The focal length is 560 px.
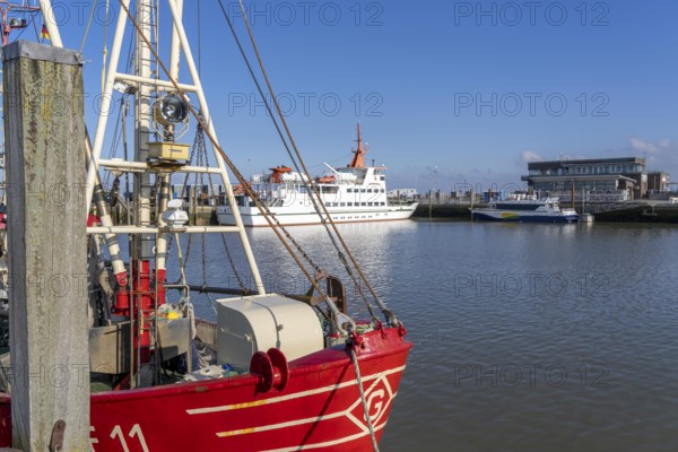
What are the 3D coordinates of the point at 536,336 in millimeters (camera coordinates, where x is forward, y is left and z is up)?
(16828, -5927, -3311)

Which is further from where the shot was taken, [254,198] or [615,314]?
[615,314]

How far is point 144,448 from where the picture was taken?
22.8 feet

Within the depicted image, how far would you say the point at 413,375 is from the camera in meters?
13.4

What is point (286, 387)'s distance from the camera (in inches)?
270

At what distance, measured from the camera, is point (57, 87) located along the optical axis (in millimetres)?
5152

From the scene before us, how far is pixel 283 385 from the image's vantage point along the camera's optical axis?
674cm

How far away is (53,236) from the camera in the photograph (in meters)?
5.23

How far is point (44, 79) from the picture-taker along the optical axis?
510 centimetres

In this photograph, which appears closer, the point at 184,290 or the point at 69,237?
the point at 69,237

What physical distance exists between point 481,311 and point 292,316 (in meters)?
13.6

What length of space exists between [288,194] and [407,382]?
66534 millimetres

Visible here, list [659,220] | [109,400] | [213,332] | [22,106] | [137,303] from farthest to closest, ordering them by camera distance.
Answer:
[659,220] → [213,332] → [137,303] → [109,400] → [22,106]

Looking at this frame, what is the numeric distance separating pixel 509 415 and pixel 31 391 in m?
8.91

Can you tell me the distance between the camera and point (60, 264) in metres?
5.22

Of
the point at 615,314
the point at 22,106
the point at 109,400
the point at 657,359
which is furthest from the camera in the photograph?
the point at 615,314

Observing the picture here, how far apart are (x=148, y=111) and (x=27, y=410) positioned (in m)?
5.23

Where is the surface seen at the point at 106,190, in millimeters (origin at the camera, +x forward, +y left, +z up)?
(9977, 4138, 634)

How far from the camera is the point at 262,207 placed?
351 inches

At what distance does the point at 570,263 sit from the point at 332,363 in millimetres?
31598

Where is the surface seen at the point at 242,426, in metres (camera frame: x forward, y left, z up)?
(6.94, 1.20, -2.49)

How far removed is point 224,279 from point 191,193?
59.1 feet

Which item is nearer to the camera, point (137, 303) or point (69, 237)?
point (69, 237)
